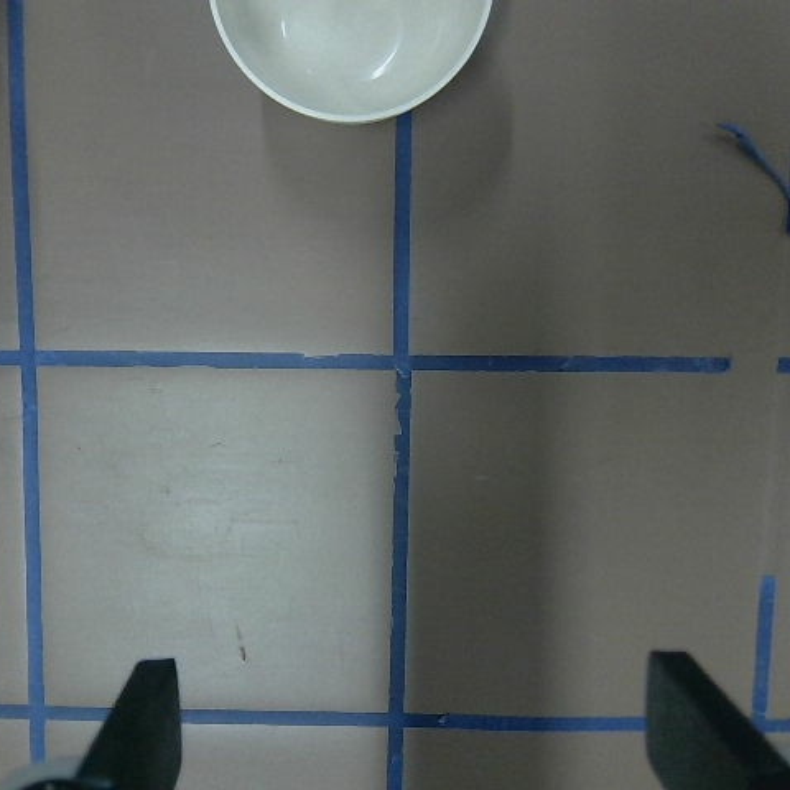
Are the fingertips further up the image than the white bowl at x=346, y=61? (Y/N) N.
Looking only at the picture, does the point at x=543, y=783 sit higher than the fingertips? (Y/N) N.
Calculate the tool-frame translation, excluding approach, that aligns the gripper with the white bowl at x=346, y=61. I'd say 0.6 inches to the left and 8.8 inches up.
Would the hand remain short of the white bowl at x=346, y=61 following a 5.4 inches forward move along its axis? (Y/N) Y
